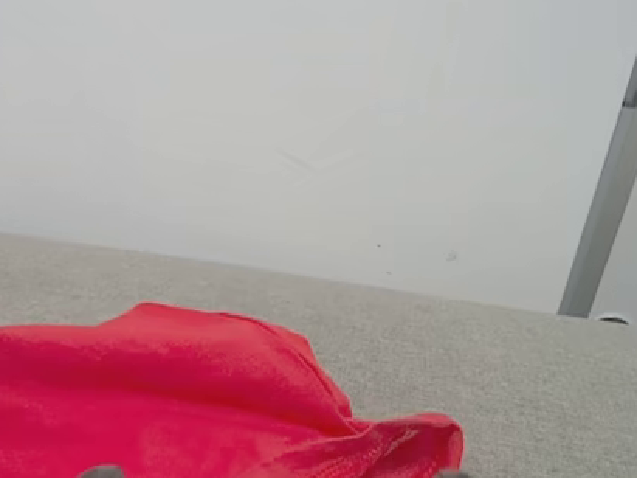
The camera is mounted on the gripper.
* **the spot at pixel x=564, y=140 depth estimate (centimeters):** 63.5
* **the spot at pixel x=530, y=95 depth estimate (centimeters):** 62.5
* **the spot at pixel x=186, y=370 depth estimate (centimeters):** 27.8
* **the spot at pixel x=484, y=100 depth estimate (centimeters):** 63.2
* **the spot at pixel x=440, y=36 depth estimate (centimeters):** 61.8
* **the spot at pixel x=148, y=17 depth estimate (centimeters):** 64.3
